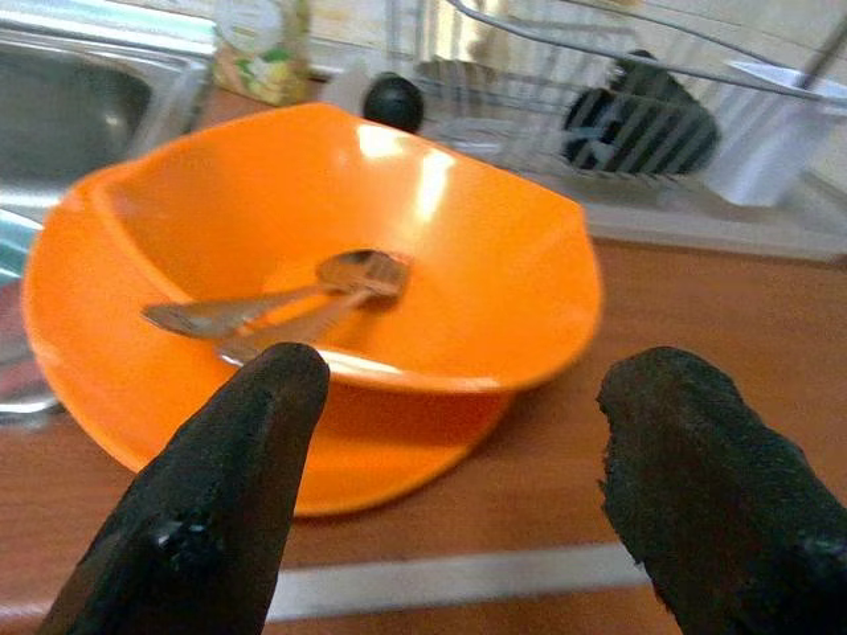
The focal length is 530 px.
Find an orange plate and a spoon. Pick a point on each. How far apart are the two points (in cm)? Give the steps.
Orange plate: at (463, 324), depth: about 25.8 cm
Spoon: at (209, 318), depth: about 14.5 cm
Difference across the image: about 7.8 cm
Depth difference = 25.8 - 14.5 = 11.3 cm
Distance = sqrt(difference across the image^2 + depth difference^2) = sqrt(7.8^2 + 11.3^2) = 13.7 cm
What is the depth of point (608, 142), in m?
0.43
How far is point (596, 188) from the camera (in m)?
0.43
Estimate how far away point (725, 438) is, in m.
0.07
